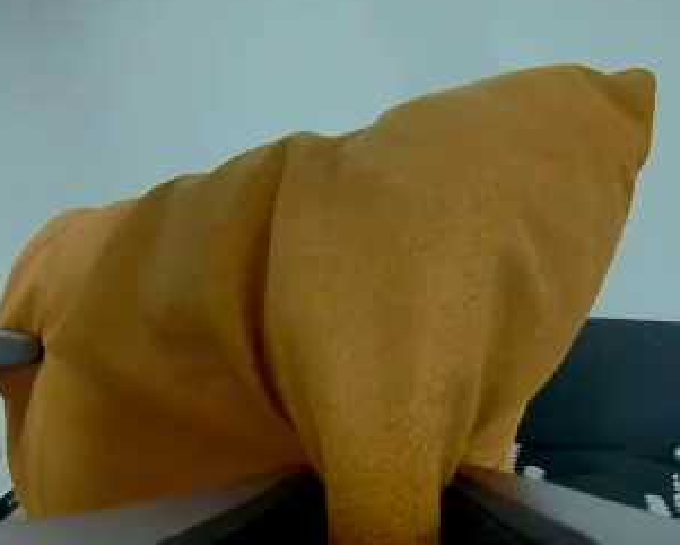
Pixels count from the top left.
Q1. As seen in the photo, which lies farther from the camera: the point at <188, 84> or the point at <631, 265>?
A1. point at <188, 84>

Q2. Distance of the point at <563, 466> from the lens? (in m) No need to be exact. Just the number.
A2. 0.55

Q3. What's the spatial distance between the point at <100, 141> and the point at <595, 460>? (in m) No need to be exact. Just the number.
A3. 2.00

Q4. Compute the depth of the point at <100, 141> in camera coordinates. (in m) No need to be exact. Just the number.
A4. 1.31

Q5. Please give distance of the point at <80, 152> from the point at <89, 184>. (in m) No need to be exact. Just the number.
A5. 0.17

